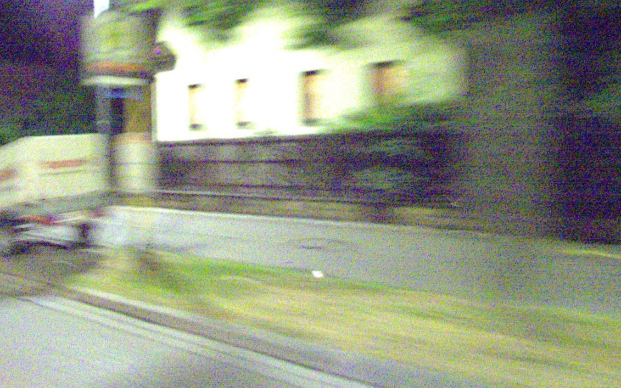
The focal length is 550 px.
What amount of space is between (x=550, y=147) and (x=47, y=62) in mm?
29847

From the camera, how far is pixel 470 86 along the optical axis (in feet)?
40.7

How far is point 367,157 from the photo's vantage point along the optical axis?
9.34 metres

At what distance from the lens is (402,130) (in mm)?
8946

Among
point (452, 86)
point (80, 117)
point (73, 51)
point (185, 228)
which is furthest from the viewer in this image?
point (73, 51)

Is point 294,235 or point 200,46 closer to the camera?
point 294,235

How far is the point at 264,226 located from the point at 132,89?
11.0ft

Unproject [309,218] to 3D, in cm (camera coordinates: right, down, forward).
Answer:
(-4, 42, 996)

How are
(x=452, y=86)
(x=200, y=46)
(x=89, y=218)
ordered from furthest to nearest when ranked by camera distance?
(x=200, y=46) → (x=452, y=86) → (x=89, y=218)

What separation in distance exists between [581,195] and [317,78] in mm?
7488

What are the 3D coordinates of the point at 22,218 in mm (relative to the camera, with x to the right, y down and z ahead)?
(-4012, 346, 7169)

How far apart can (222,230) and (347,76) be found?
5620 mm

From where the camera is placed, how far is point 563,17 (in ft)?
32.4

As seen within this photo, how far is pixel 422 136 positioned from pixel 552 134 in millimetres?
1747

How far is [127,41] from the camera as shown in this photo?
6954 mm

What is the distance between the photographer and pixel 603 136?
304 inches

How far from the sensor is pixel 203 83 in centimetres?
1547

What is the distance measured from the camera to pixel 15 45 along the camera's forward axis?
98.2ft

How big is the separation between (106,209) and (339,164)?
160 inches

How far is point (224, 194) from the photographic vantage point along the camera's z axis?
10.9 m

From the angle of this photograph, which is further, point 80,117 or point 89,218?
point 80,117

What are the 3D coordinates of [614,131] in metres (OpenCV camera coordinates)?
(3.77, -0.79, 7.63)

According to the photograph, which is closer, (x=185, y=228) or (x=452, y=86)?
(x=185, y=228)
